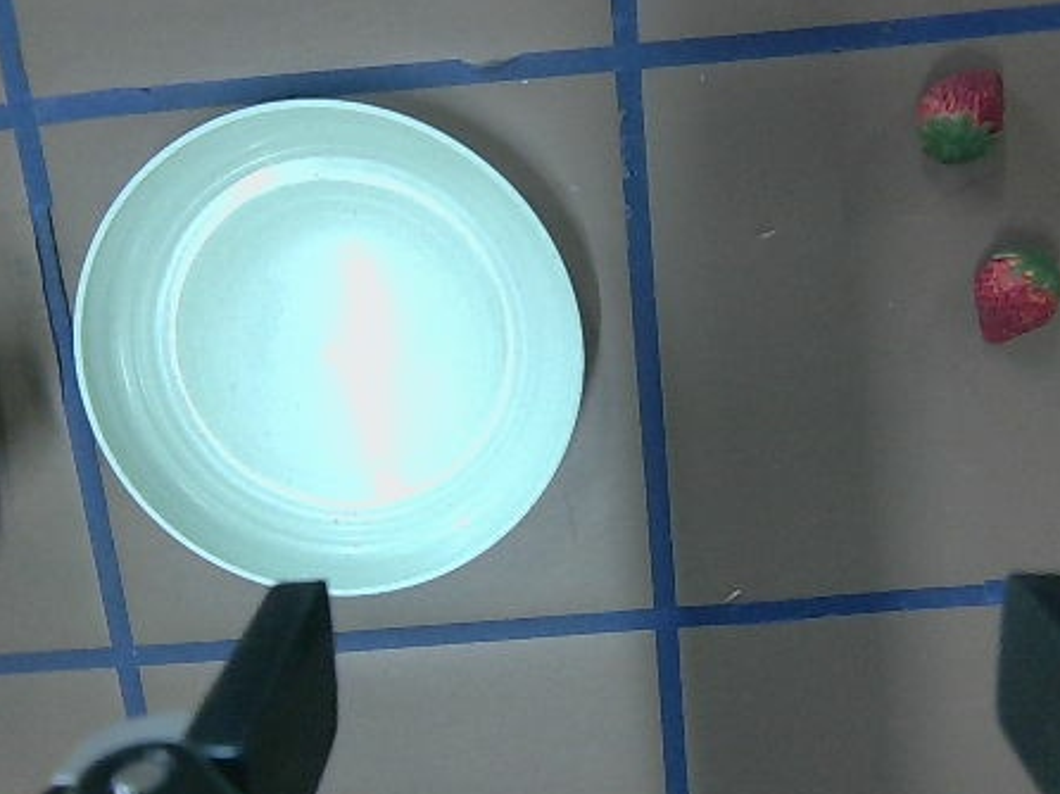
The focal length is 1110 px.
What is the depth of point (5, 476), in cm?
47.0
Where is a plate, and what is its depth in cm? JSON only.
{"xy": [331, 322], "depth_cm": 44.6}
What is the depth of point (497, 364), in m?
0.447
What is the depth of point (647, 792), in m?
0.502
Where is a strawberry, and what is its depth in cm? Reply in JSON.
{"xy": [963, 103], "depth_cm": 40.2}
